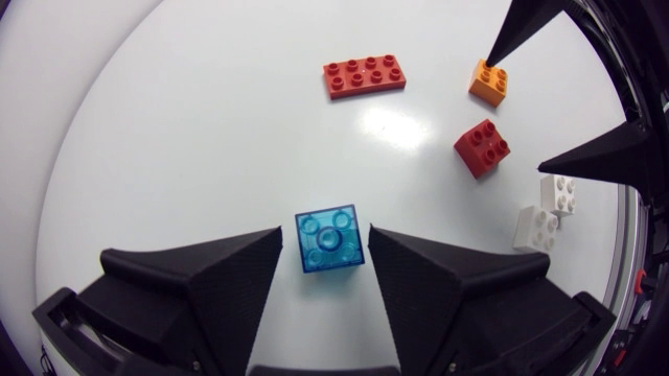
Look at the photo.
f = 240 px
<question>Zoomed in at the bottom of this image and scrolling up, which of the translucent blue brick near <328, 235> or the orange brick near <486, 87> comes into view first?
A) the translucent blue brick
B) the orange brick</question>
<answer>A)</answer>
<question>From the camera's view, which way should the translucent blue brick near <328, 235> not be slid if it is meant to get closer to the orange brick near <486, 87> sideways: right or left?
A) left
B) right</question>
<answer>A)</answer>
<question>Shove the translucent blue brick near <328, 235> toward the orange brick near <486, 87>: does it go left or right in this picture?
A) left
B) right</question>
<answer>B)</answer>
